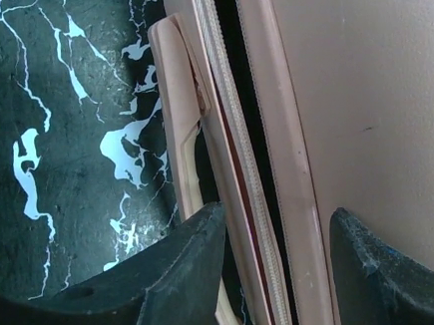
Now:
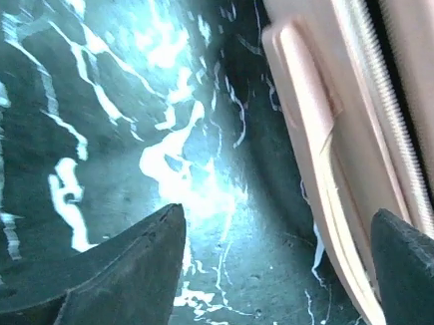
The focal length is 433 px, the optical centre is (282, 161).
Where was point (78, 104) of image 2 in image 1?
[50, 81]
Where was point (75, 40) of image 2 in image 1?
[57, 25]
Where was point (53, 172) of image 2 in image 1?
[18, 140]
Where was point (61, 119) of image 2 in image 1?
[31, 92]
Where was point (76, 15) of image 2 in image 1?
[61, 2]
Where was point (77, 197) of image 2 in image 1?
[35, 166]
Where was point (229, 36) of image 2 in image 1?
hidden
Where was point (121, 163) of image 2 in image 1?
[81, 141]
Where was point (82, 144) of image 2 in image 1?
[48, 117]
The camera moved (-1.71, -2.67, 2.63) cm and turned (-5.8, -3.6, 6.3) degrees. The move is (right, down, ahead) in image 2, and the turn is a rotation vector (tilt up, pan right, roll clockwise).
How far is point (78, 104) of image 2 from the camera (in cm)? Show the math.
Match in image 1: (50, 81)
Lens distortion: small
With the camera's turn undone = (50, 81) rotated by (5.8, 3.6, -6.3) degrees = (70, 63)
Shift in y = 63 − 104 = -41 px
Pixels from centre = 63 − 161 = -98 px
Depth = (focal length × move down − pixels from centre × move ahead) ÷ shift = (433 × (-2.67) − (-98) × 2.63) ÷ (-41) = (-1156.11 − (-257.74)) ÷ (-41) = -898.37 ÷ (-41) = 21.9 cm
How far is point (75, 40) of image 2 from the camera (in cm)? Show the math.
Match in image 1: (57, 25)
Lens distortion: small
With the camera's turn undone = (57, 25) rotated by (5.8, 3.6, -6.3) degrees = (68, 5)
Shift in y = 5 − 40 = -35 px
Pixels from centre = 5 − 161 = -156 px
Depth = (focal length × move down − pixels from centre × move ahead) ÷ shift = (433 × (-2.67) − (-156) × 2.63) ÷ (-35) = (-1156.11 − (-410.28)) ÷ (-35) = -745.83 ÷ (-35) = 21.3 cm
